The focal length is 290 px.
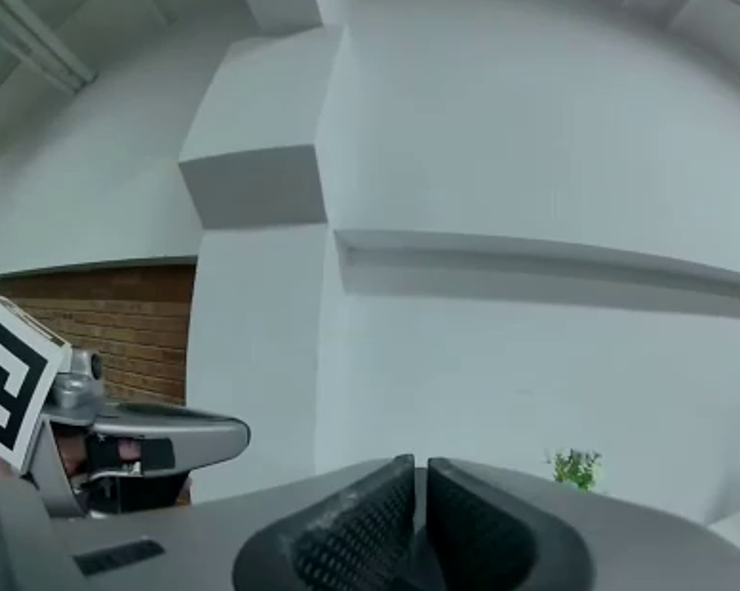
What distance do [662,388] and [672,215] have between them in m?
0.637

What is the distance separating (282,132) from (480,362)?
0.851 meters

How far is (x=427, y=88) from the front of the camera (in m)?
0.862

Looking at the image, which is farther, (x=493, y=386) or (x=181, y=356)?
(x=181, y=356)

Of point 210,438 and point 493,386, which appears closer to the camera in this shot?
point 210,438

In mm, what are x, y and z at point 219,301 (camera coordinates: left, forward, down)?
(440, 815, 14)

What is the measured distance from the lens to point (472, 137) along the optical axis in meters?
0.801

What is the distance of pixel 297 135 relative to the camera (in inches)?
26.40

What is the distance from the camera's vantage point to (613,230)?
0.683m

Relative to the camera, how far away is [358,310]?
912 millimetres

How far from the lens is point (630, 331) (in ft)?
2.475

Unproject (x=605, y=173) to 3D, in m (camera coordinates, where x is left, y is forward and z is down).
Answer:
(-0.755, 0.719, -0.418)

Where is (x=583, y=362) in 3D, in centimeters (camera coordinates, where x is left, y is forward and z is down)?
(-69.2, 77.0, 21.6)

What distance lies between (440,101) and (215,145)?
27.48 inches

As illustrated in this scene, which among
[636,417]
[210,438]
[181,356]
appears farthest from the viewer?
[181,356]

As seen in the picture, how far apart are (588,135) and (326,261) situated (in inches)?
38.40

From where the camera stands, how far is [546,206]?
0.726 m

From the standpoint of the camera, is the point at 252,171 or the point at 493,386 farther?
the point at 493,386

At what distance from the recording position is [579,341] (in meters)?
0.783

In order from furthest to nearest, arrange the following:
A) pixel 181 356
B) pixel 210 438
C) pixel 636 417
pixel 181 356
pixel 636 417
pixel 210 438

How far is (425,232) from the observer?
0.770 meters

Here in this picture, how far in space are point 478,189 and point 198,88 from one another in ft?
4.307

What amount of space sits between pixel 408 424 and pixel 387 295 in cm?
41.1
